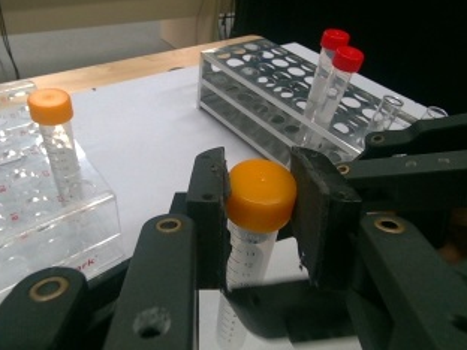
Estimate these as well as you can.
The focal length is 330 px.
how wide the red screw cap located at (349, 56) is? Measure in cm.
1.9 cm

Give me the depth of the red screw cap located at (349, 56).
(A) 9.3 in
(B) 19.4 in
A

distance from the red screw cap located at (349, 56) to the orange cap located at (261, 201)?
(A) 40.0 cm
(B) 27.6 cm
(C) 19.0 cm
C

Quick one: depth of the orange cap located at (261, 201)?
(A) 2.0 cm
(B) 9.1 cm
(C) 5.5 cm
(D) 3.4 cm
B

